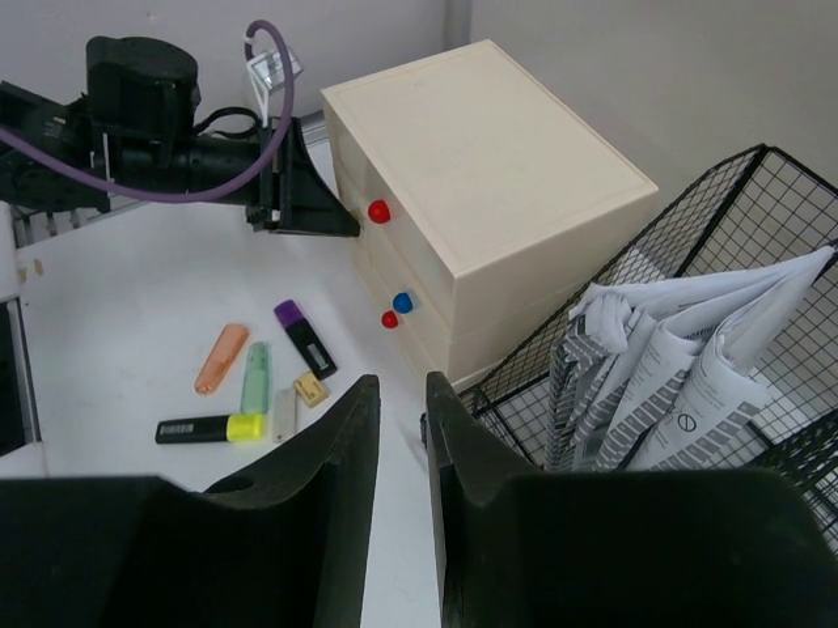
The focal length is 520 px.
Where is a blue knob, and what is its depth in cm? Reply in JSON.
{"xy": [402, 304], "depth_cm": 45.4}
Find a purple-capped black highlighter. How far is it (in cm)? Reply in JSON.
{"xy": [290, 314], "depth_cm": 57.6}
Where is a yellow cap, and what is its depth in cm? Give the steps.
Pixel: (242, 425)
Edge pixels: (227, 428), (265, 426)
Apparent span = √((265 - 227)² + (428 - 426)²) = 38 px
Actual span ≈ 3.6 cm
Depth = focal length · actual span / apparent span = 520 · 3.6 / 38 = 49.3 cm
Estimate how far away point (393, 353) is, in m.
0.567
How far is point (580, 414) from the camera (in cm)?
34.6
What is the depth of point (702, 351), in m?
0.290
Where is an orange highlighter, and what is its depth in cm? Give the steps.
Pixel: (231, 340)
Edge pixels: (201, 394), (240, 325)
Apparent span = √((240 - 201)² + (394 - 325)²) = 79 px
Actual span ≈ 8.5 cm
Depth = focal length · actual span / apparent span = 520 · 8.5 / 79 = 55.9 cm
